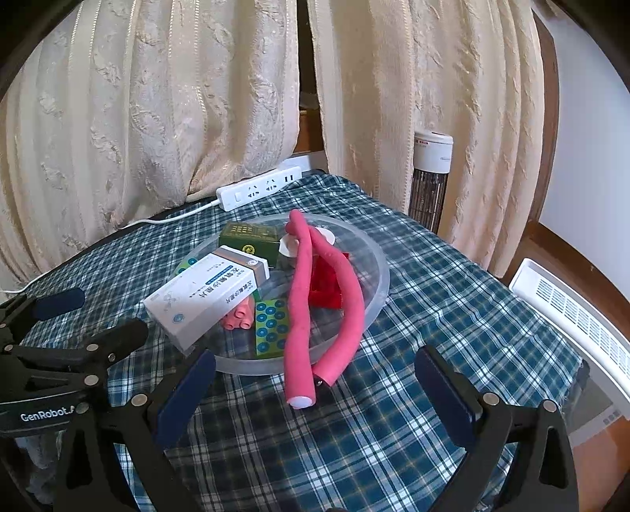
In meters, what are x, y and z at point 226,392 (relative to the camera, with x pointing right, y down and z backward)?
(-0.071, 0.091, -0.165)

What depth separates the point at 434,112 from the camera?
0.582 metres

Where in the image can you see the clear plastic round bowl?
(379,287)

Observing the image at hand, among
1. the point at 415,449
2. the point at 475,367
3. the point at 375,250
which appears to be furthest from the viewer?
the point at 375,250

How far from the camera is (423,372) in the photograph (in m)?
0.094

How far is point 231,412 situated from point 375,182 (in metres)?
0.562

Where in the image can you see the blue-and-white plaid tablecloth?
(433, 315)

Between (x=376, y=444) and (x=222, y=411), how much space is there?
11.3cm

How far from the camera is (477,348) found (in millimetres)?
171

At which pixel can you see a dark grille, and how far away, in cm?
(430, 177), 53.3 cm

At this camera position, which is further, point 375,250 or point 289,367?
point 375,250

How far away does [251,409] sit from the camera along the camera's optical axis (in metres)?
0.155

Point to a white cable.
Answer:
[180, 217]

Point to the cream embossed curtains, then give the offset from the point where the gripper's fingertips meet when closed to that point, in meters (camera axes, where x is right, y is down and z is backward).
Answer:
(158,98), offset (-0.287, -0.358, -0.146)

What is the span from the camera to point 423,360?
9.5 centimetres

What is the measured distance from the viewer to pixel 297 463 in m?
0.123

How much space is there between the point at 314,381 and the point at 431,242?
0.828 feet

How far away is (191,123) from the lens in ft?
1.185

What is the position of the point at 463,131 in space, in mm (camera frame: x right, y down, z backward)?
(473, -468, -570)

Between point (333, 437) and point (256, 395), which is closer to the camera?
point (333, 437)

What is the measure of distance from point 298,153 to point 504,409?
2.059 ft

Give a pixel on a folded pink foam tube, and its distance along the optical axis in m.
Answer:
(299, 299), 0.183 m

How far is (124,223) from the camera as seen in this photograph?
17.42 inches
